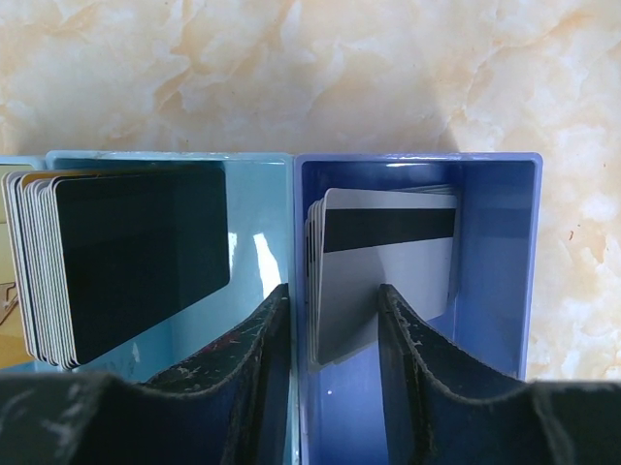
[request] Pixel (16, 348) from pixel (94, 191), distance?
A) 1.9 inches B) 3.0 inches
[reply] B
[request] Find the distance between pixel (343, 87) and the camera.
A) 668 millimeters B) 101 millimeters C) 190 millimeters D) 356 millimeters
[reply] C
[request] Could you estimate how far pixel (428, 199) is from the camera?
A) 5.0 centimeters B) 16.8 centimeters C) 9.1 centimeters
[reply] B
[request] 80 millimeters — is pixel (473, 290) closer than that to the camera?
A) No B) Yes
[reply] A
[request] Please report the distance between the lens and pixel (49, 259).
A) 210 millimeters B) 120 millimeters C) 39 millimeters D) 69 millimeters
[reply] B
